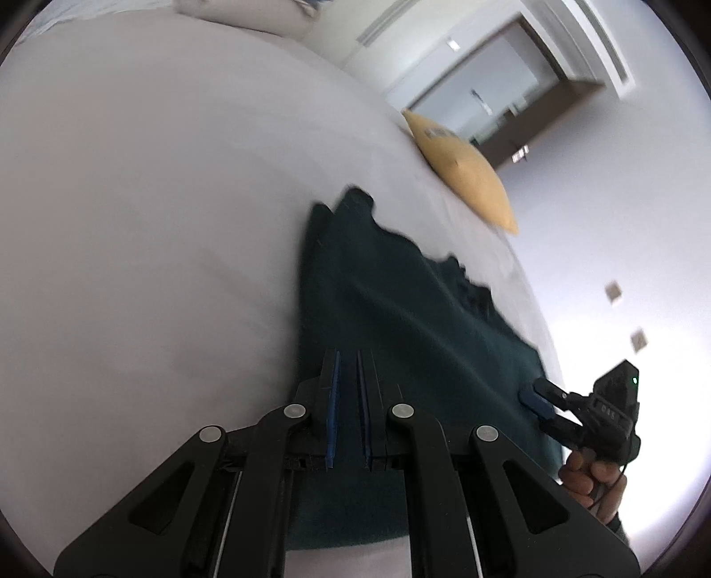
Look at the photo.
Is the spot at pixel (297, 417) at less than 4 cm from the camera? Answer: no
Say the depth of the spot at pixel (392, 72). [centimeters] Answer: 161.8 cm
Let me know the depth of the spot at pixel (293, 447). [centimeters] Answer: 6.7 cm
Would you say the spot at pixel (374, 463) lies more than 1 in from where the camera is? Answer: yes
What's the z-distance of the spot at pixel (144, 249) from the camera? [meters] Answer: 0.127 m
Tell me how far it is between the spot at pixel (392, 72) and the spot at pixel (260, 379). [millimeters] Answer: 2284 mm
